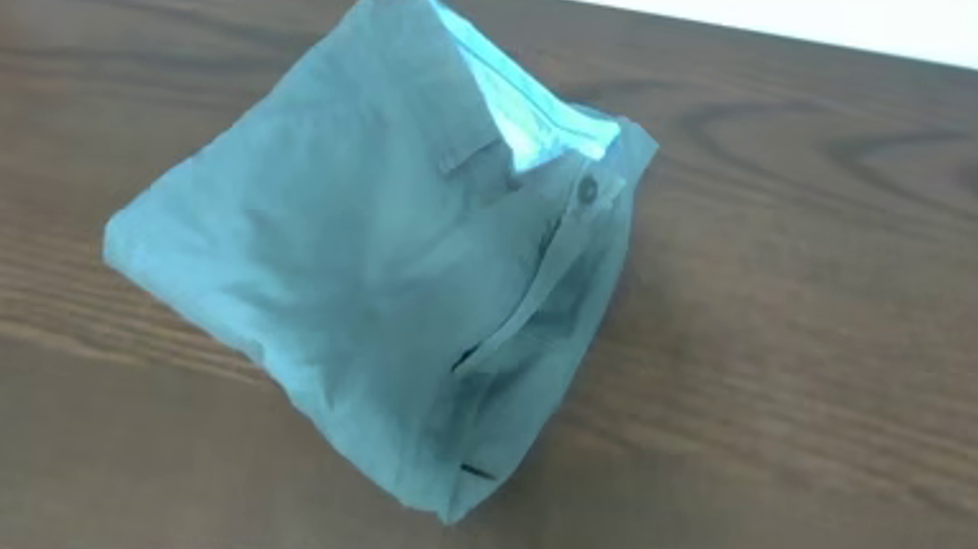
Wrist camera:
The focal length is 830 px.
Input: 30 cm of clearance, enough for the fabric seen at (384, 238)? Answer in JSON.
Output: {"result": true}
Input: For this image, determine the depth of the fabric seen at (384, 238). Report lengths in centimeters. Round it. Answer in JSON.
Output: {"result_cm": 51}
